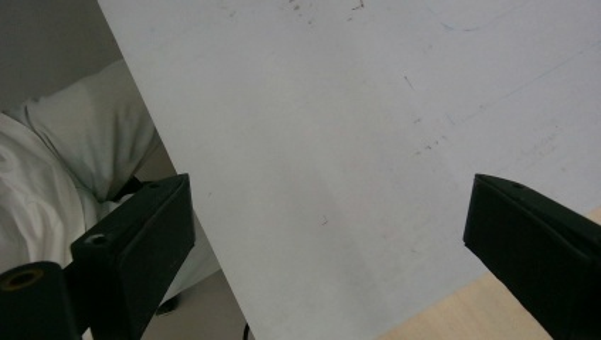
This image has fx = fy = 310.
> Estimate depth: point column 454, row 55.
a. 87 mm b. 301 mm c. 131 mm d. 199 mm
b.
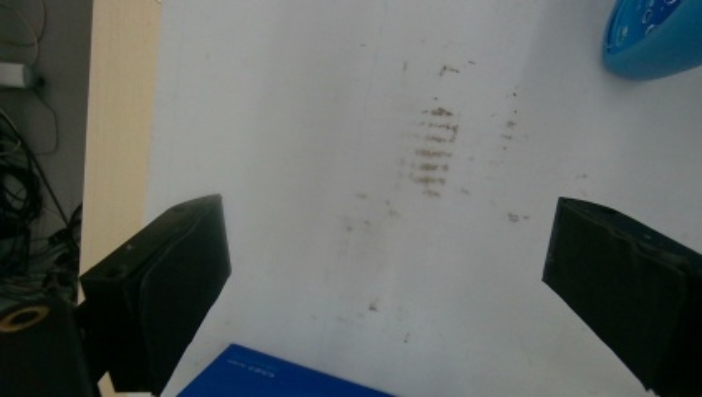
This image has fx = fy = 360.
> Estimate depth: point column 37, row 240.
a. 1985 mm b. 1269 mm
b.
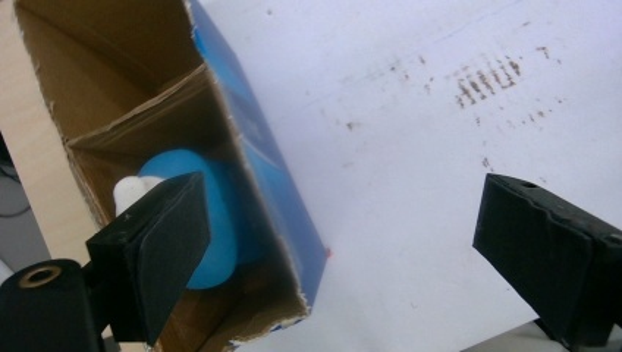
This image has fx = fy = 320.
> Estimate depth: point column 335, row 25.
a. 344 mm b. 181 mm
a.
